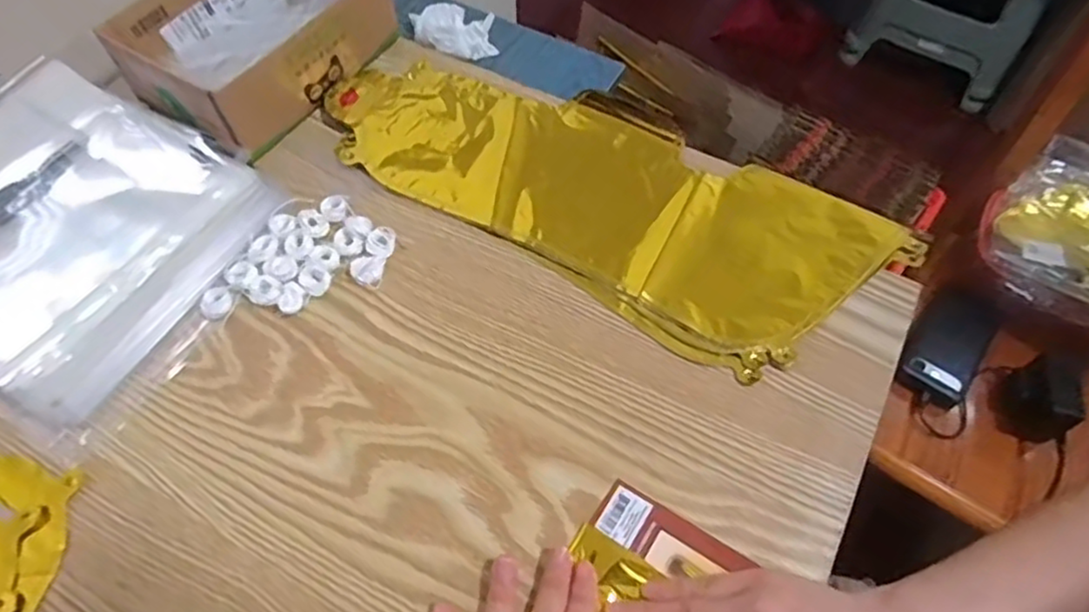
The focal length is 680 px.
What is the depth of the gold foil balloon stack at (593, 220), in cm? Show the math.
Endpoints: (330, 91), (836, 308)
True size ≈ 40.4 cm
Size in pixels = √((836 - 330)² + (308 - 91)²) = 551 px
Depth = focal length × true size / size in pixels = 680 × 40.4 / 551 = 49.9 cm
